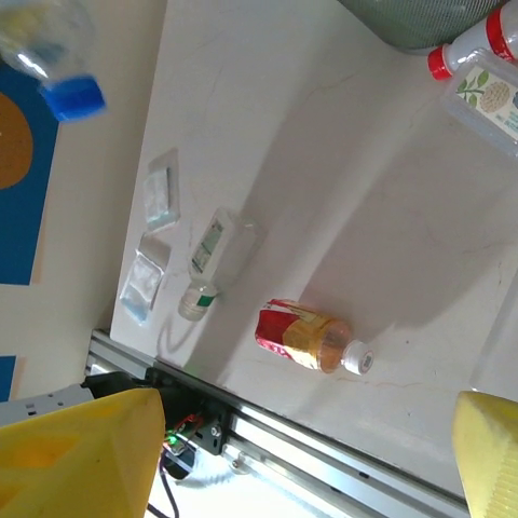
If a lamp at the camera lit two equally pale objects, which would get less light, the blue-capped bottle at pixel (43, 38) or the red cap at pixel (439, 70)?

the red cap

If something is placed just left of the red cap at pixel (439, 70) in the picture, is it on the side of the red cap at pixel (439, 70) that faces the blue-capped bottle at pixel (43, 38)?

yes

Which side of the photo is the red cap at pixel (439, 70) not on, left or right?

left

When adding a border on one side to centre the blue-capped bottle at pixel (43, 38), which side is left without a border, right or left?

right

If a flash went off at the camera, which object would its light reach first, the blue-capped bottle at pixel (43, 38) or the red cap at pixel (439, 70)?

the blue-capped bottle

